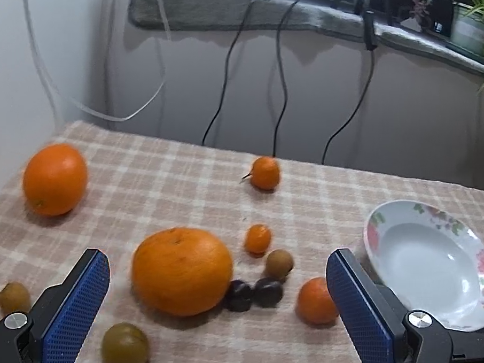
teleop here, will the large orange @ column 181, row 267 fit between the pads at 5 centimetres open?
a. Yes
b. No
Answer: b. No
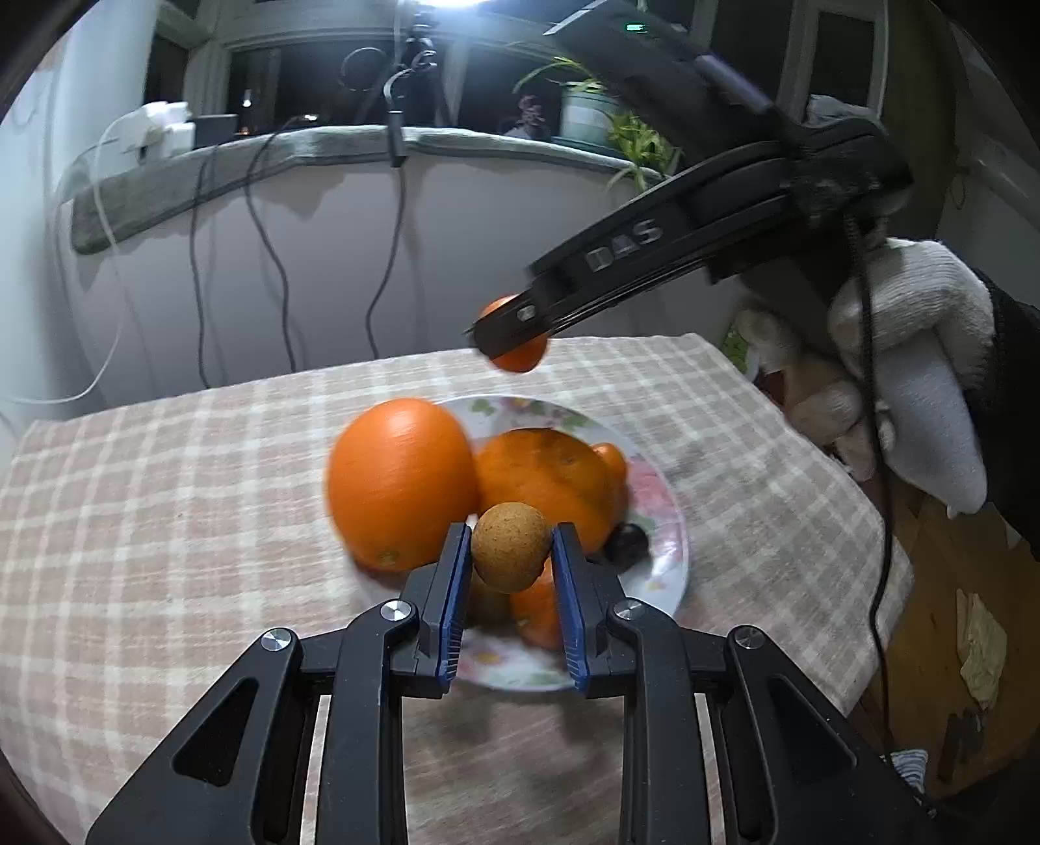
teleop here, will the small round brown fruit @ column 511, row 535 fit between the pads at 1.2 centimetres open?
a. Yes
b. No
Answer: b. No
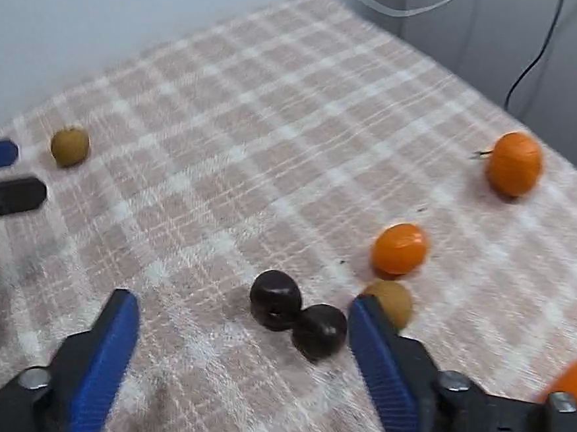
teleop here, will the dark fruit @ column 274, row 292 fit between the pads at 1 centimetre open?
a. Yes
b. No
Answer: b. No
